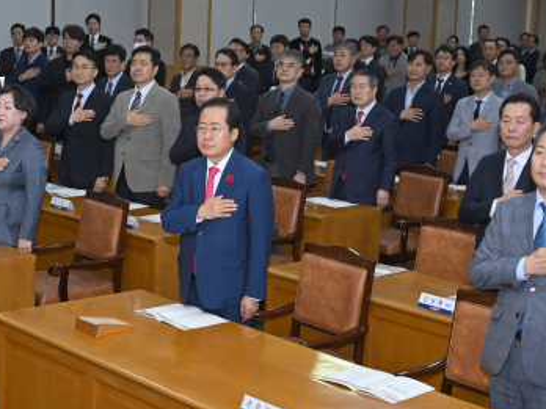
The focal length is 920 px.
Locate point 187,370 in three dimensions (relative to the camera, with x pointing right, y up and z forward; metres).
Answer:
(-0.27, -0.52, 2.84)

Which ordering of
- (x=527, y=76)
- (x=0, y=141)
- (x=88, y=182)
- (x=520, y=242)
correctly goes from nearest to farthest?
(x=520, y=242) < (x=0, y=141) < (x=88, y=182) < (x=527, y=76)

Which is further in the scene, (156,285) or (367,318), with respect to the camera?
(156,285)

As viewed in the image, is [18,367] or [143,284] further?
[143,284]

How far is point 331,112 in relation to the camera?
8.89 m

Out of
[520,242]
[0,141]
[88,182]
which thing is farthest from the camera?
[88,182]

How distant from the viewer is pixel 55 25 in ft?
39.3

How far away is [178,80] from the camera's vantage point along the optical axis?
9.10m

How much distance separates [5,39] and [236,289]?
352 inches

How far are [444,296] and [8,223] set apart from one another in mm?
2135

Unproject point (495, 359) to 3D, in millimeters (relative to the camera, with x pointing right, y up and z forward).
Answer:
(678, -476, 2873)

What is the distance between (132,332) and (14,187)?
162 cm

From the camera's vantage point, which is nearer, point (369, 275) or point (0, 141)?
point (369, 275)

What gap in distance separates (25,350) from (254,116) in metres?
3.83

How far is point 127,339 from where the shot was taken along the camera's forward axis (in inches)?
123

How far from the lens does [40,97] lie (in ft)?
32.2

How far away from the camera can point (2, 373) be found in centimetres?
336

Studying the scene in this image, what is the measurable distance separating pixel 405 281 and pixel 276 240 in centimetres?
118

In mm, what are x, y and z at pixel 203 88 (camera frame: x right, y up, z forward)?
(-411, 684, 5402)

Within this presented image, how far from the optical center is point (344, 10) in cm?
1550

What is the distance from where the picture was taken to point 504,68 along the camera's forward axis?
8200 millimetres

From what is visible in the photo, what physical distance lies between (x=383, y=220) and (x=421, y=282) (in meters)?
2.50

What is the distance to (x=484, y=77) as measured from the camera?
23.4ft
